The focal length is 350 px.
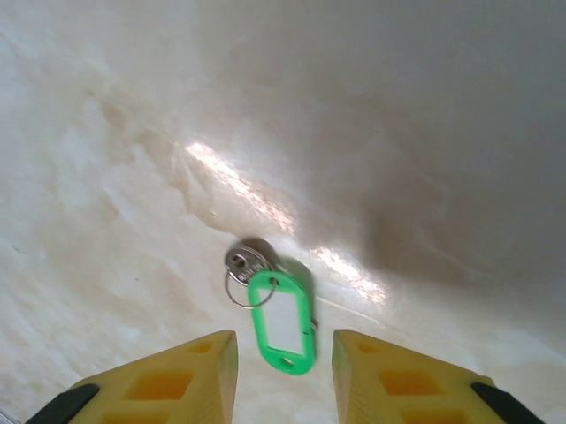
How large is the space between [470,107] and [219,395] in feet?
0.28

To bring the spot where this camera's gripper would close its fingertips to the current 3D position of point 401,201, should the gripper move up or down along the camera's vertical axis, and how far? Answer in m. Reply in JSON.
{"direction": "up", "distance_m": 0.039}

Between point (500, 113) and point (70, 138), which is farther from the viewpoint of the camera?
point (70, 138)

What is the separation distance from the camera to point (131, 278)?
148 mm

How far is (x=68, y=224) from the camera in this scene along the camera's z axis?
148mm

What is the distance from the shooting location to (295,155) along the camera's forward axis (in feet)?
0.33

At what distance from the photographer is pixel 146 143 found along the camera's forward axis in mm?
117

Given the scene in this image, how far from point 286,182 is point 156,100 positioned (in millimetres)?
49

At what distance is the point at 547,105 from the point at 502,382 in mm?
83

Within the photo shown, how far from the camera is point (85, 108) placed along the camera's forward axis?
0.12 metres

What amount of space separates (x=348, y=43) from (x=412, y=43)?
15mm

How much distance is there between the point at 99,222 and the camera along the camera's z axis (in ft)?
0.46

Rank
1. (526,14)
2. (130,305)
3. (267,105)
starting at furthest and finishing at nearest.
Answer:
1. (130,305)
2. (267,105)
3. (526,14)

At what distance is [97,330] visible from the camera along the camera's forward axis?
17.4cm

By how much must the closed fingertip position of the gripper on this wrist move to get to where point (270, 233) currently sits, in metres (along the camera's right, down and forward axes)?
(-0.005, -0.029, 0.021)

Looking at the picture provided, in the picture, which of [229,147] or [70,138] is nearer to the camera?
[229,147]

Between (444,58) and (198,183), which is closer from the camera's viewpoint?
(444,58)

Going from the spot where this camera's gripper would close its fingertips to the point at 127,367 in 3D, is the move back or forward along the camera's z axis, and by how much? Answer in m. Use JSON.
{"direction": "back", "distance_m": 0.022}

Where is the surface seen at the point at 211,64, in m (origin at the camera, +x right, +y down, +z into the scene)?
(-0.020, -0.043, 0.099)

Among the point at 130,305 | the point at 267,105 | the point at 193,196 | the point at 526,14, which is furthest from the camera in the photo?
the point at 130,305

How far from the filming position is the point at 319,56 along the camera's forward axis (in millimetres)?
88

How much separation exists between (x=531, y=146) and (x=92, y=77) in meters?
0.13

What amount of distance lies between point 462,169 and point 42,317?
21.3cm

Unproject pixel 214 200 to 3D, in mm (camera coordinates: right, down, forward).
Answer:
(-23, -5, 117)

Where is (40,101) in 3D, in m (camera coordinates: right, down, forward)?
(-0.089, -0.042, 0.126)

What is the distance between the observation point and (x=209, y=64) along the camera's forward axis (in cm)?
9.9

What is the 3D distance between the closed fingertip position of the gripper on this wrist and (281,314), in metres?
0.03
